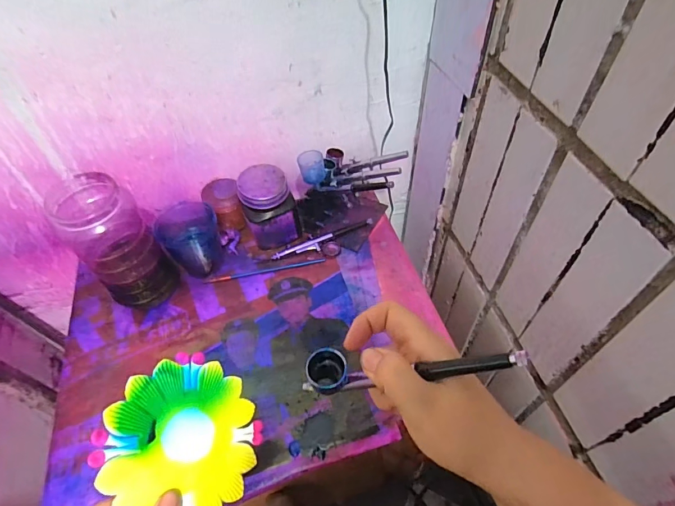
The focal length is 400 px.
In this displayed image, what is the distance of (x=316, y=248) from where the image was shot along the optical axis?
559 mm

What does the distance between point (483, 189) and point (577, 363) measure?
21.5cm

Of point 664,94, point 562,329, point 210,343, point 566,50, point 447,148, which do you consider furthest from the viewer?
point 447,148

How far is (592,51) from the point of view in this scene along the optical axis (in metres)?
0.294

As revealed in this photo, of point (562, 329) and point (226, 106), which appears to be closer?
point (562, 329)

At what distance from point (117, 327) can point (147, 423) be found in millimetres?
235

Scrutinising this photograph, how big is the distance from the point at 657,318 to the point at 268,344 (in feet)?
1.210

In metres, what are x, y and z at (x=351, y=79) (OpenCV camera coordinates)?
(0.018, -0.226, 0.525)

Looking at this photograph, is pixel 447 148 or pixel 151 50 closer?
pixel 151 50

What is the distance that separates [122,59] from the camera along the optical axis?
1.410ft

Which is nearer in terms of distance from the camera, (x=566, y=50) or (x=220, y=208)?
(x=566, y=50)

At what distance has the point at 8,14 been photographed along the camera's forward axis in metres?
0.375

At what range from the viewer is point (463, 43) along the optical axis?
0.441 m

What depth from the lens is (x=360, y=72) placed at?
1.709 feet

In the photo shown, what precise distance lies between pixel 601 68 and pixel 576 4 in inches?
2.09

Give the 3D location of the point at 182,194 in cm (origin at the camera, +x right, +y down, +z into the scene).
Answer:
(-22.4, -8.5, 58.2)

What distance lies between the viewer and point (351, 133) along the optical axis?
23.15 inches

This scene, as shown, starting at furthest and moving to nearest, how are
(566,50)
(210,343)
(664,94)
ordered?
(210,343) → (566,50) → (664,94)

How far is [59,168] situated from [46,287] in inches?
9.75

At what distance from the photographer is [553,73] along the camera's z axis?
1.099 feet

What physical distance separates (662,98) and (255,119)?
0.425m

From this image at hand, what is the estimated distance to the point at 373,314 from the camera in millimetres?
266

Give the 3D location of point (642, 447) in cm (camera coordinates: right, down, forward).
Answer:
(25.2, 16.1, 33.3)
